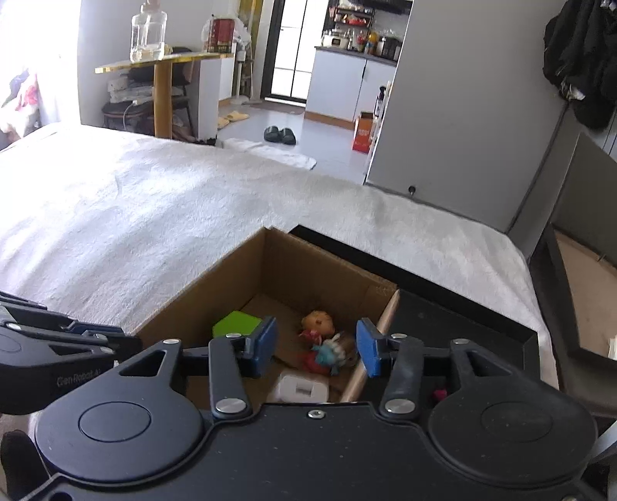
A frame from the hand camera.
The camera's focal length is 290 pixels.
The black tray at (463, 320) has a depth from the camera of 0.36 metres.
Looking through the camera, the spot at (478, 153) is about 1.23 metres away.
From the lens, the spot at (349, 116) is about 2.35 metres away.
